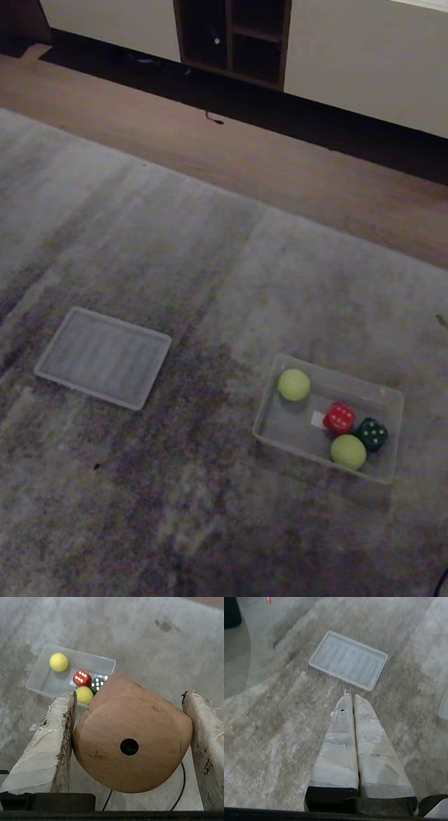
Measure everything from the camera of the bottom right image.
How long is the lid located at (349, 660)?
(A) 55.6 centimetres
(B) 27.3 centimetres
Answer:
(B)
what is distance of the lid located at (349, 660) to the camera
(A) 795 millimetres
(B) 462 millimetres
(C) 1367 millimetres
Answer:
(A)
